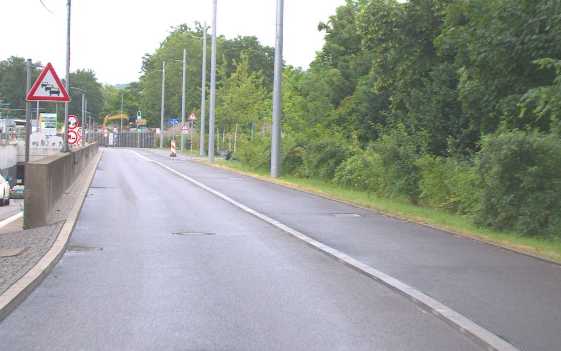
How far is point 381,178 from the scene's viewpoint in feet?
131

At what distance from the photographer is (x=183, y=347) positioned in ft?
35.5

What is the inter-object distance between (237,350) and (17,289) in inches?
161

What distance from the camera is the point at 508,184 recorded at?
23026 millimetres

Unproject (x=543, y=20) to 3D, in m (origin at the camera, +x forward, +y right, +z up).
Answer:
(28.19, 5.32, 3.12)

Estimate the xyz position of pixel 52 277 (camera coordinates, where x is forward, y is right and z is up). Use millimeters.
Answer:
(15298, -2503, -1110)

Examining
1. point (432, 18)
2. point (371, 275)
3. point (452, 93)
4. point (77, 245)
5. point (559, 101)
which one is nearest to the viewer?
point (371, 275)

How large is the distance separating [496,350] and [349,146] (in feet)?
123

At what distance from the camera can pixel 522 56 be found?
28322mm

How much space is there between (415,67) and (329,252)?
30389 millimetres

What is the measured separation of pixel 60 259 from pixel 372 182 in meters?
25.1

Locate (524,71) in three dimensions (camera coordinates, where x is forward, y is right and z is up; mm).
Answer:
(28382, 4968, 2115)

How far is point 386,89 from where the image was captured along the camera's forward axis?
55.3 m

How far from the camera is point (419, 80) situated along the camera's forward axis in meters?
49.7

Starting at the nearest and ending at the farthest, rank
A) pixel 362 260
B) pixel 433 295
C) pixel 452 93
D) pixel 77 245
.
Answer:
1. pixel 433 295
2. pixel 362 260
3. pixel 77 245
4. pixel 452 93

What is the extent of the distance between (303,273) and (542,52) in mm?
12229

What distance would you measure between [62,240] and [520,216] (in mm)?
7422

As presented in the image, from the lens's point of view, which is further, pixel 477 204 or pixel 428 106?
pixel 428 106

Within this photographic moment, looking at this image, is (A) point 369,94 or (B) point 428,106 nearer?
(B) point 428,106

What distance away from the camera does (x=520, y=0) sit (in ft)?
108

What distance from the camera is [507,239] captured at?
840 inches

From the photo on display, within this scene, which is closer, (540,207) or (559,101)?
(540,207)

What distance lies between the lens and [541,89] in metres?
29.3
